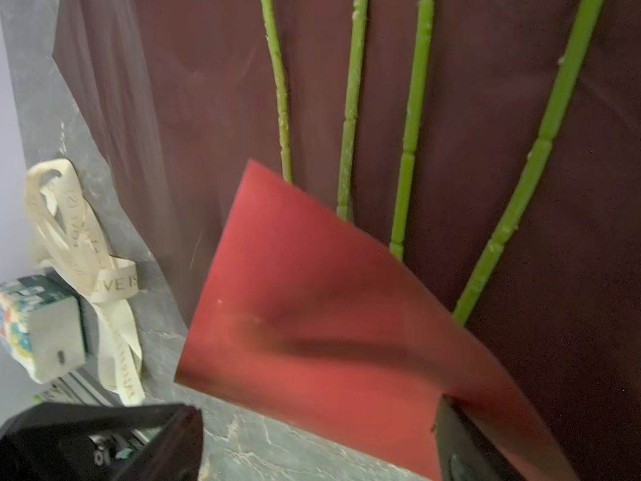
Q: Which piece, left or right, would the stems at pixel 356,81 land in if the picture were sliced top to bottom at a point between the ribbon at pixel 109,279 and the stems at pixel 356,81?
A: right
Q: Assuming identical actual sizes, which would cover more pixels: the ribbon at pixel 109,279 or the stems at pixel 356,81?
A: the stems
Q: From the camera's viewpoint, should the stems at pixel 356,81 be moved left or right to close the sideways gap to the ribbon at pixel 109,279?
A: left
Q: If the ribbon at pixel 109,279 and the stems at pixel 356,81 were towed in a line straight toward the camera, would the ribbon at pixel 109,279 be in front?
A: no
